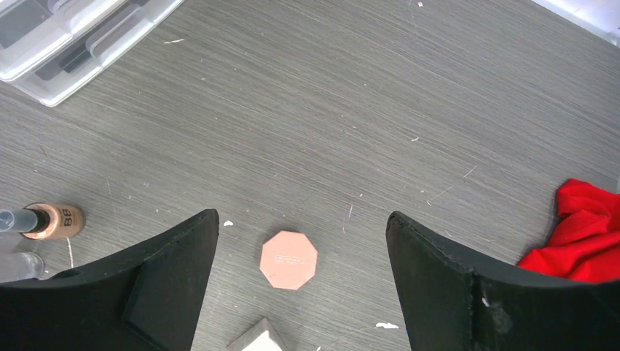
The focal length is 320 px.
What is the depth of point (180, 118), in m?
0.388
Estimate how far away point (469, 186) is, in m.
0.441
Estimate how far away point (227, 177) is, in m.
0.387
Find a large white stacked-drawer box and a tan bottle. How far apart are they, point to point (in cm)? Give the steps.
Large white stacked-drawer box: pixel (65, 36), depth ≈ 30.9 cm
Tan bottle: pixel (46, 221), depth ≈ 29.9 cm
Offset in the image plane ≈ 18.1 cm
Depth offset = 30.9 − 29.9 = 1.0 cm
Straight-line distance = √(offset in the image plane² + depth offset²) = √(18.1² + 1.0²) = 18.1 cm
